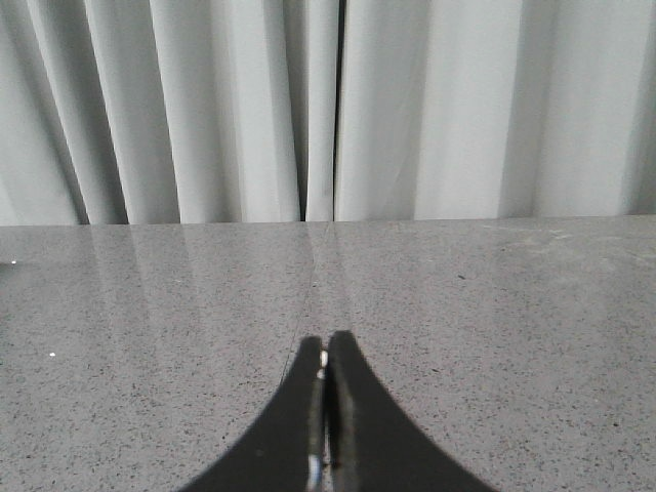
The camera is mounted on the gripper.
Which is the closer of the two, the spot at pixel (519, 415) or the spot at pixel (137, 175)? Reply in plain English. Answer: The spot at pixel (519, 415) is closer to the camera.
Which is the closer of the two, the spot at pixel (155, 443) or the spot at pixel (331, 202)? Reply in plain English. Answer: The spot at pixel (155, 443) is closer to the camera.
camera to the spot at pixel (65, 92) distance pls
Give it in millimetres. Reply in plain English. Answer: 731 mm from the camera.
Could you tell me how far apart the spot at pixel (131, 78) and the spot at pixel (65, 92) really are in millimetres? Reply in plain English. Answer: About 97 mm, straight-line.
Compute the depth of the spot at pixel (131, 78) in camera coordinates. Give it in millimetres. Reply in plain English. Answer: 733 mm, roughly.
